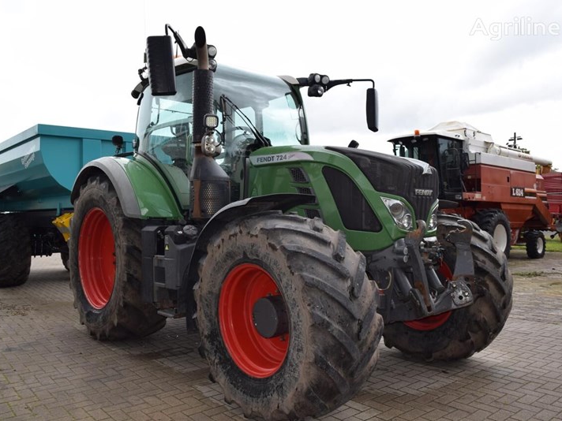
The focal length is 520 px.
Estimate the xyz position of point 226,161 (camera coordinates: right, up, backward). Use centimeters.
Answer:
(-46, 42, -436)

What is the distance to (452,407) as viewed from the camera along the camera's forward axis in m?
3.46

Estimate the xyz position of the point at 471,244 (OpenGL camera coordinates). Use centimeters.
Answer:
(151, -27, -412)

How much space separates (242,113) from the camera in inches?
176

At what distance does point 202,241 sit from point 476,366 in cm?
255

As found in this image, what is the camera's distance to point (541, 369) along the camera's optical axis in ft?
14.2

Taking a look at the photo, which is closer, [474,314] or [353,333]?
[353,333]

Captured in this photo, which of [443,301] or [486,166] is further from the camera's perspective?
[486,166]

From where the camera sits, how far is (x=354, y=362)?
107 inches

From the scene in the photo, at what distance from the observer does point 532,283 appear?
941 centimetres

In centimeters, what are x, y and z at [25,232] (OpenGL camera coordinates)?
(-438, -39, -876)

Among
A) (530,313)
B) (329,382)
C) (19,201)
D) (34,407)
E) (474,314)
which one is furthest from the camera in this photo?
(19,201)

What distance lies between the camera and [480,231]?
14.2 feet

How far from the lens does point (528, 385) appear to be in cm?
389

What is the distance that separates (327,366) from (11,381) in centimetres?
264

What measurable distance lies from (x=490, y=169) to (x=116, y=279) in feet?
35.5

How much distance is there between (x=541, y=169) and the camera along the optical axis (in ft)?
60.5

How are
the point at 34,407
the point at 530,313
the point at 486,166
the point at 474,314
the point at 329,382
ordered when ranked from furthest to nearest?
the point at 486,166 > the point at 530,313 > the point at 474,314 > the point at 34,407 > the point at 329,382

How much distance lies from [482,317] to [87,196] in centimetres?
379

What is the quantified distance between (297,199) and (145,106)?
235 centimetres

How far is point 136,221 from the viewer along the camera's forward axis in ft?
15.3

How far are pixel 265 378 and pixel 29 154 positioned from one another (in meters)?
6.19

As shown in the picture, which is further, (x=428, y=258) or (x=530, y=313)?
(x=530, y=313)
